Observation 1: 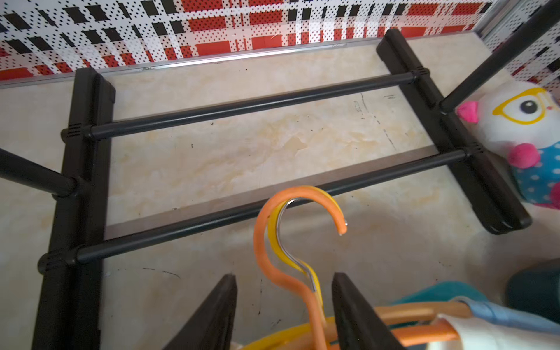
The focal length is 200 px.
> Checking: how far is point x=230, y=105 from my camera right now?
310 millimetres
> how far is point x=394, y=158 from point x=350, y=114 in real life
106 millimetres
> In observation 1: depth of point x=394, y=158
332 millimetres
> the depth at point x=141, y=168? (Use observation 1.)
293 millimetres
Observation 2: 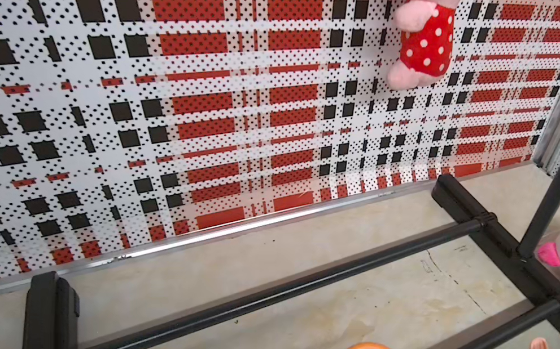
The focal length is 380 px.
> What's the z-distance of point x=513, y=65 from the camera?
613 millimetres
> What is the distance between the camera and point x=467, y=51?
577 millimetres
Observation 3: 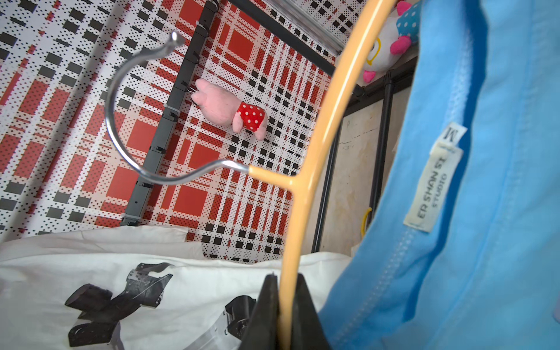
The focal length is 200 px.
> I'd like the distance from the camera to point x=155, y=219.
505 millimetres
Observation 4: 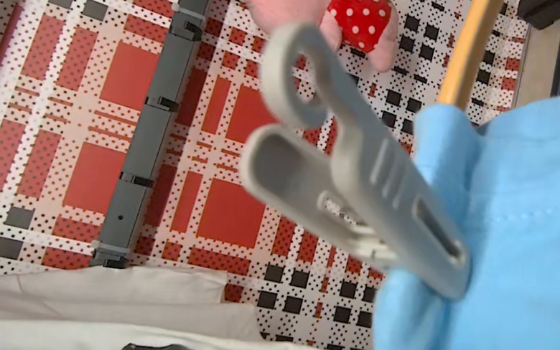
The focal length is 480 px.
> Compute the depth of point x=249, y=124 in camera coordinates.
635 millimetres
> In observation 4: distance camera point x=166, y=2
614 millimetres
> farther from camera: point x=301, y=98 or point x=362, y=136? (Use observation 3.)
point x=301, y=98
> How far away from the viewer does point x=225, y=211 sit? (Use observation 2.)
622 millimetres
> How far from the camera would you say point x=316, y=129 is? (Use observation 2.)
586 millimetres
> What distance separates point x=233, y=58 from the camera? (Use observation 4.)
630 millimetres
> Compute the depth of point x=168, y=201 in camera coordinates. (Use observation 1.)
279 millimetres
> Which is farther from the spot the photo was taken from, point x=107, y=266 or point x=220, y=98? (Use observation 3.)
point x=220, y=98
